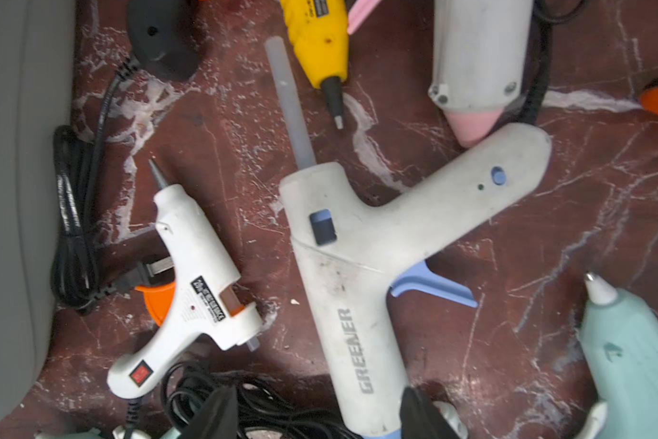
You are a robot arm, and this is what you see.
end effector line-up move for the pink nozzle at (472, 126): right 8.5 centimeters and up 5.3 centimeters
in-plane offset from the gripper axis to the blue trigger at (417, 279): right 5.7 centimeters and down 2.2 centimeters
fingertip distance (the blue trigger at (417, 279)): 10.8 centimeters
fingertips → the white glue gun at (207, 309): 12.9 centimeters
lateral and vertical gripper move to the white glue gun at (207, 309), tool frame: left 7.0 centimeters and down 4.9 centimeters
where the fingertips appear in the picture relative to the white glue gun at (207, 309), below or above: below
